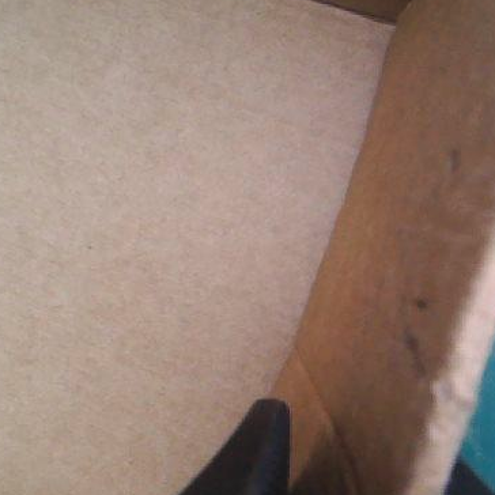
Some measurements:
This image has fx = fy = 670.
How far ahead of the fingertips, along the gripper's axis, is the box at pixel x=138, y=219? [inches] 2.6 inches ahead.
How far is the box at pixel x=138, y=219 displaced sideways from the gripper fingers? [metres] From here, 0.051 metres to the left.
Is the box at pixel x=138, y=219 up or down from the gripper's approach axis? You'd move up.
